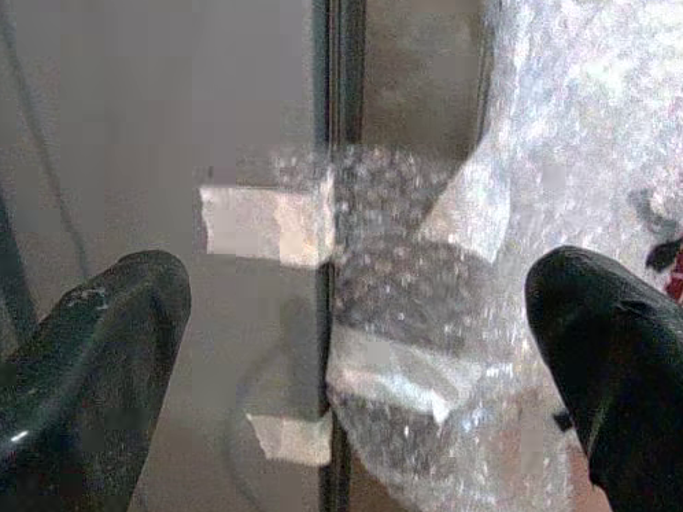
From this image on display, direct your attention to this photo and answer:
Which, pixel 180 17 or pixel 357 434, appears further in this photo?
pixel 357 434

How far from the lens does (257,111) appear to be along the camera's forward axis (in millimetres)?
217

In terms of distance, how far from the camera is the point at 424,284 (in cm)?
22.4

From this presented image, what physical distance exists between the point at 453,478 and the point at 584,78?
0.582 feet

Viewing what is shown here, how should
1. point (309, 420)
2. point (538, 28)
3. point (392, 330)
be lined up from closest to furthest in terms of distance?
point (538, 28) < point (392, 330) < point (309, 420)

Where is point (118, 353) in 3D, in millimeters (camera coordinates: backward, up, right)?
(-69, -12, -28)

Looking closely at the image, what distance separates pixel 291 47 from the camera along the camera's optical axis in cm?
20.0

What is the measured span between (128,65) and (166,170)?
45 millimetres

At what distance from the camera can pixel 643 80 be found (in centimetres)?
20.8

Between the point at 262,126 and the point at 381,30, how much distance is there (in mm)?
59

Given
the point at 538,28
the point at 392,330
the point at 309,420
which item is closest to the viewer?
the point at 538,28

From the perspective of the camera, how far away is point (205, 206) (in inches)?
9.72

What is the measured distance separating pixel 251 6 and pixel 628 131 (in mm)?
149

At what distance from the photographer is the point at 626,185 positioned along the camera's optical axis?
22.9 cm

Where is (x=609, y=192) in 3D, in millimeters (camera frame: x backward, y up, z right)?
(-227, 25, 107)

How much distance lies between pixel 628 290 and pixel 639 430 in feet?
0.065

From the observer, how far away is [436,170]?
0.207 m

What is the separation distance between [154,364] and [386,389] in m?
0.181

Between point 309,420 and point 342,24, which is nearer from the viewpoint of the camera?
point 342,24

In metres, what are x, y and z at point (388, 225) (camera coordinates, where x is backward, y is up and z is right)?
(-0.221, 0.012, 0.018)

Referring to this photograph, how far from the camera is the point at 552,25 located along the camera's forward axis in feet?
0.599

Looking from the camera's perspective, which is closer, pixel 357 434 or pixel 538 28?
pixel 538 28

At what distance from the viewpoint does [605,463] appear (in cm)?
7.8
